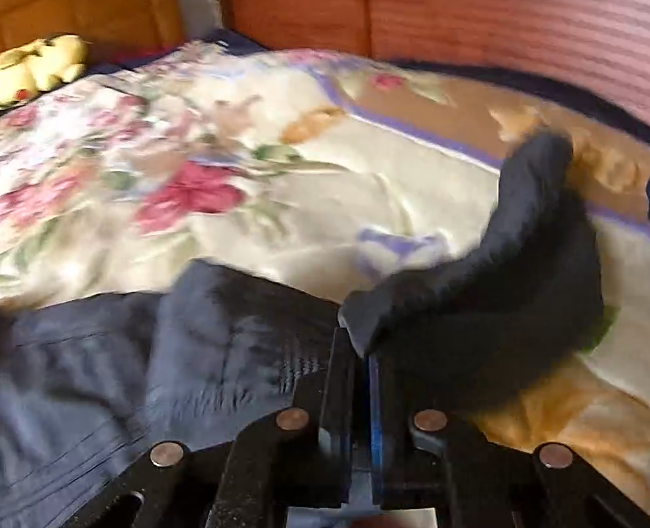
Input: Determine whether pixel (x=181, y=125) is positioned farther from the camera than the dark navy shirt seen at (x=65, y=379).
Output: Yes.
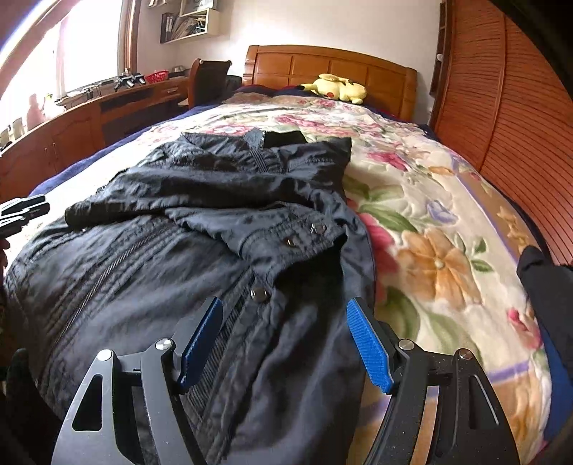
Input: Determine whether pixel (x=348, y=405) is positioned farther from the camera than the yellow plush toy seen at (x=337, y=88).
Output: No.
